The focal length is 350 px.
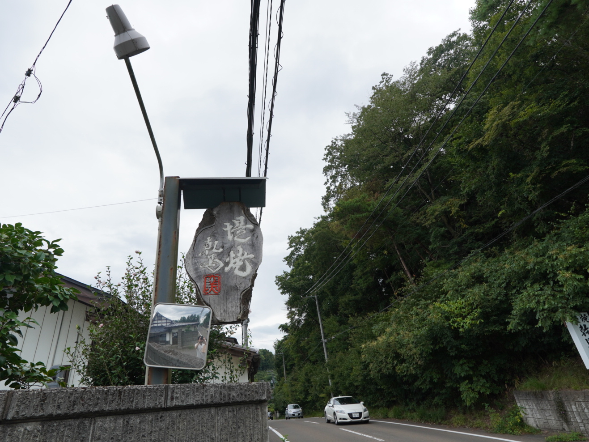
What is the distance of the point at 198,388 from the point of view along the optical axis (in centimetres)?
227

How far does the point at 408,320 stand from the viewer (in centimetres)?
1395

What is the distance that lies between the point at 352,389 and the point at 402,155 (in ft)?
48.3

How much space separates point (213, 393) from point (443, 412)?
14.2m

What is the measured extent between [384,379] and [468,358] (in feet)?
17.0

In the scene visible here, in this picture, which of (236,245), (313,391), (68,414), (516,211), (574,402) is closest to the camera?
(68,414)

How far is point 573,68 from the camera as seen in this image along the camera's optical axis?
13288 millimetres

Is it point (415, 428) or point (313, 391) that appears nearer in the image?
point (415, 428)

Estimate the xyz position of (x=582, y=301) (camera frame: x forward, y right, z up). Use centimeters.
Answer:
(853, 675, -189)

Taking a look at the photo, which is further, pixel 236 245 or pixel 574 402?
pixel 574 402

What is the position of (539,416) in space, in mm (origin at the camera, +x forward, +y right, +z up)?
(9552, 6455, -5160)

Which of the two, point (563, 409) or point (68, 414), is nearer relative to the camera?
point (68, 414)

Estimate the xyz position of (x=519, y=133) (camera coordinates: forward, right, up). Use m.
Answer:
(13.07, 8.13, 3.16)

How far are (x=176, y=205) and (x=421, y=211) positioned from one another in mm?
18261

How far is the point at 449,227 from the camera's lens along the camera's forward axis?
61.9 ft

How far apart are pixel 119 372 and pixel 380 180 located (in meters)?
21.8

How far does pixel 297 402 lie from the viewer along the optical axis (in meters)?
37.6

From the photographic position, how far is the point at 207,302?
3.58m

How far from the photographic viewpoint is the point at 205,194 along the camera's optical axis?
4.06 metres

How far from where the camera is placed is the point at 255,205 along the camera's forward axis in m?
4.30

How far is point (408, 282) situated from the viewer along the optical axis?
58.9 ft

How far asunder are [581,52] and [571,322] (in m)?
9.41

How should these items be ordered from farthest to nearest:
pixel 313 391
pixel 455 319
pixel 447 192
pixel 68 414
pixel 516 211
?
pixel 313 391 → pixel 447 192 → pixel 516 211 → pixel 455 319 → pixel 68 414
